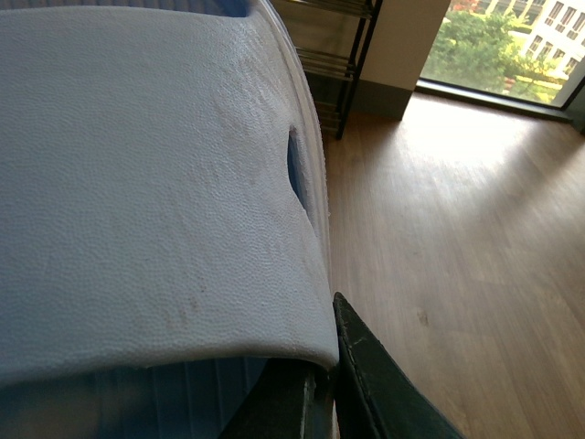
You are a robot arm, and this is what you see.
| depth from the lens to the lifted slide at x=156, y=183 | 2.5 inches |
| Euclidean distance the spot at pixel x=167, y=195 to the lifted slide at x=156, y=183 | 0.1 inches |
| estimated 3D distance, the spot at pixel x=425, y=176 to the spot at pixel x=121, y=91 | 45.0 inches |
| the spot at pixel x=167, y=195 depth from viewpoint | 2.5 inches |
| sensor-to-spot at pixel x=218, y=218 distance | 2.5 inches |
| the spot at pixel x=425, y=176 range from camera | 44.0 inches |
